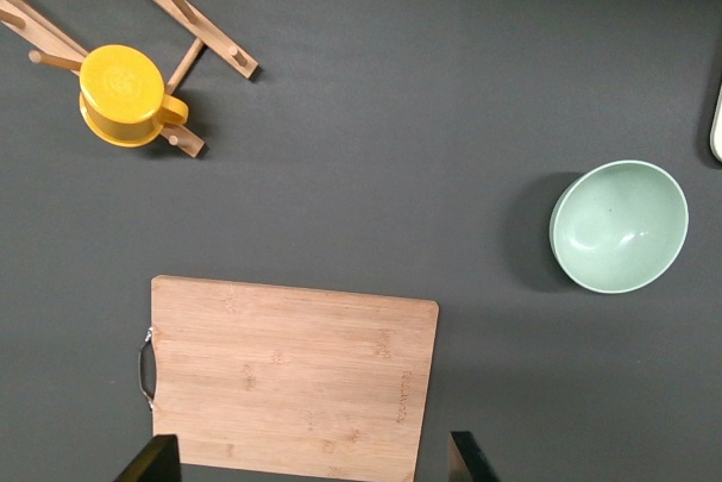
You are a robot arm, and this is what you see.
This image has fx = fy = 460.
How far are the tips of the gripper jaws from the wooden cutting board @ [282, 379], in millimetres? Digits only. 401
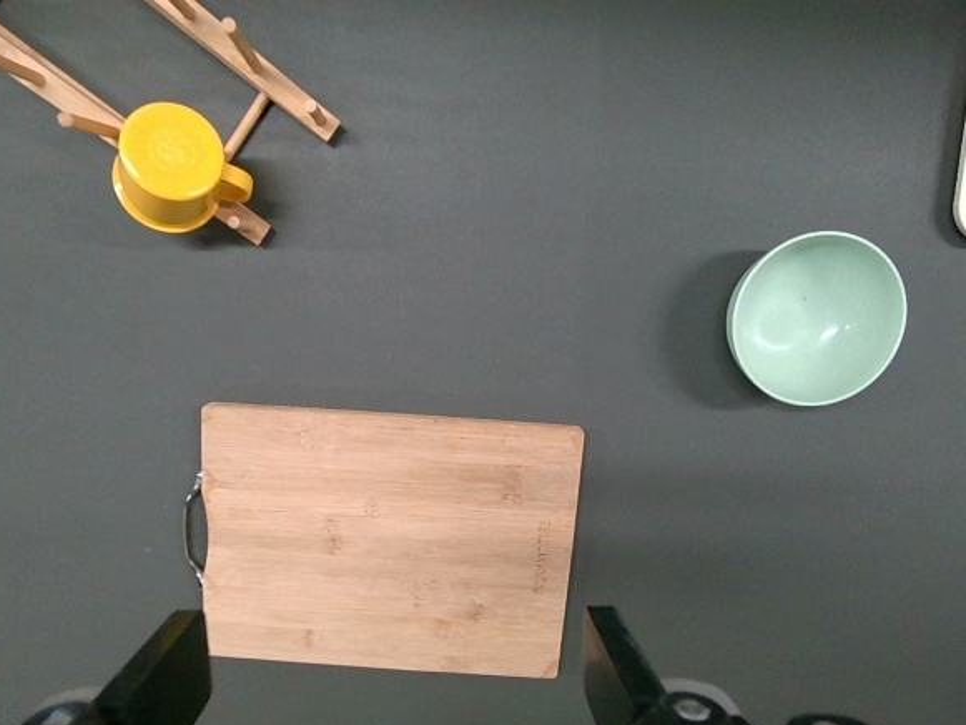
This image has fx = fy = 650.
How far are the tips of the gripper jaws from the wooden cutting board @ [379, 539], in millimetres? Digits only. 421
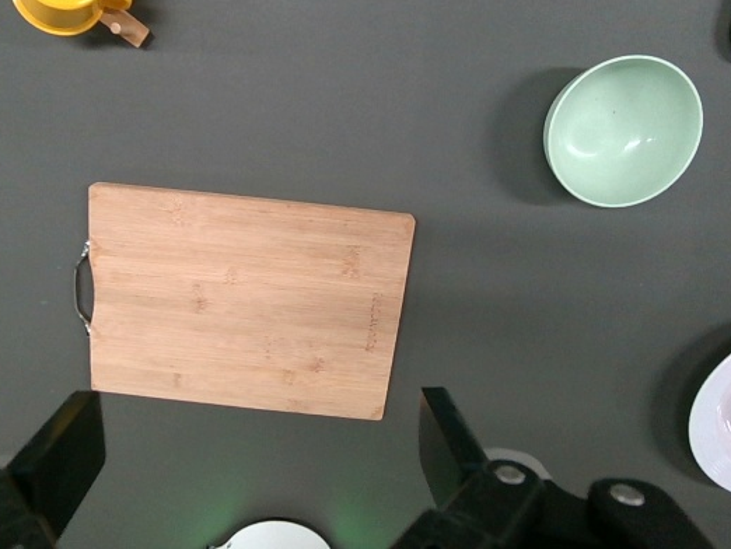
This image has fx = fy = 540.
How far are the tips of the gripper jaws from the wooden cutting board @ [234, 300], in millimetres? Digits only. 420
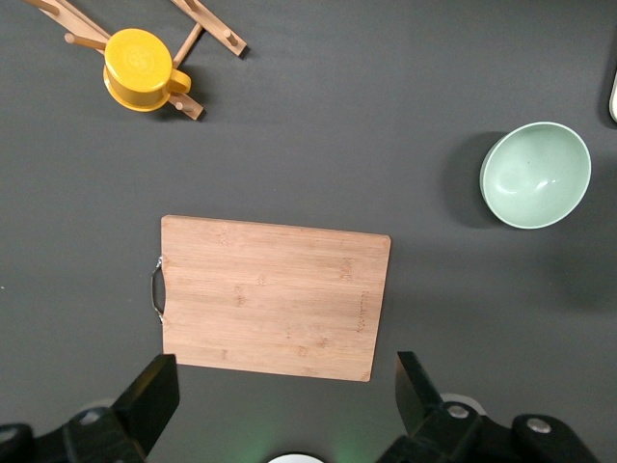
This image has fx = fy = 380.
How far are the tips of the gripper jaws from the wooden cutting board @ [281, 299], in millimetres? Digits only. 404
